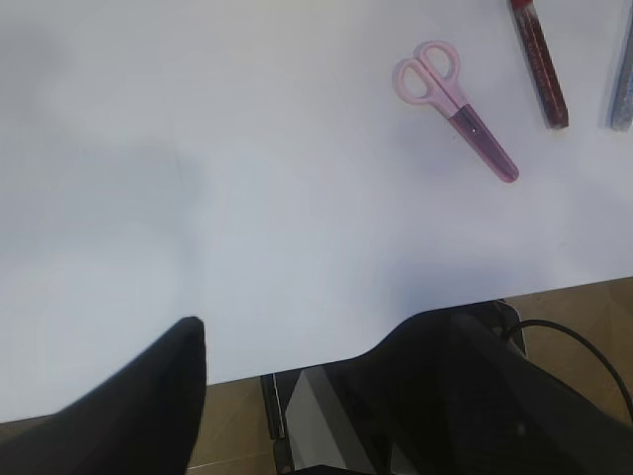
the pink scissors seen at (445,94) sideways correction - right by 9.4 cm
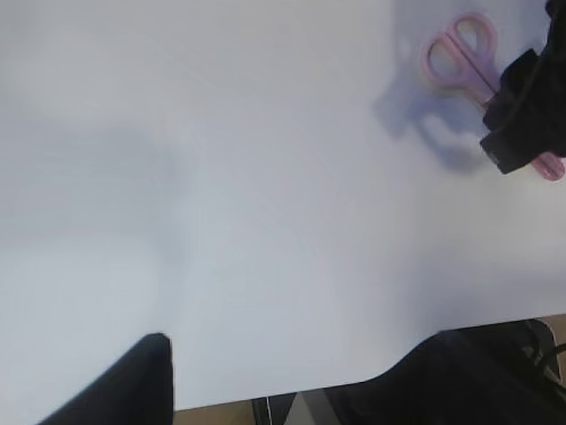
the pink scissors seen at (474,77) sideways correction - right by 11.5 cm
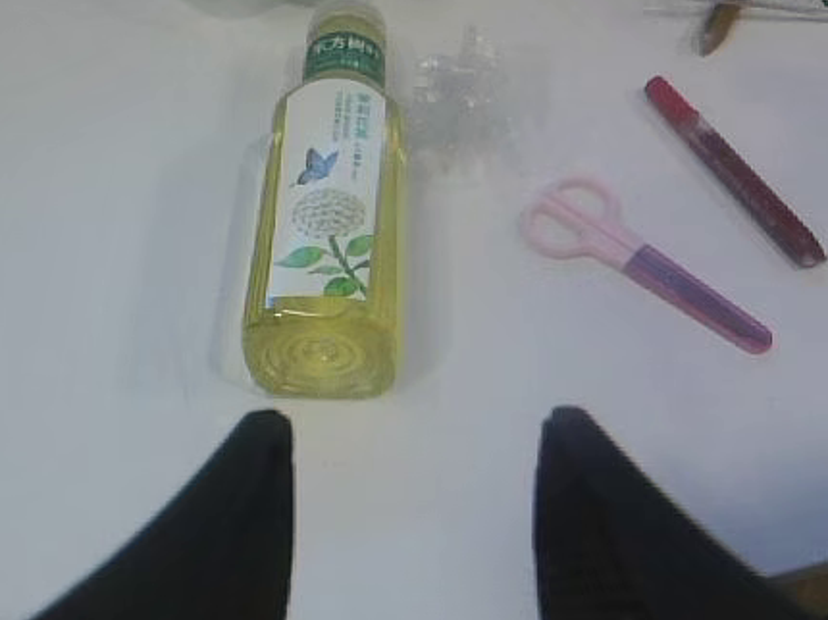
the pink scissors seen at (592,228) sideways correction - right by 8.8 cm
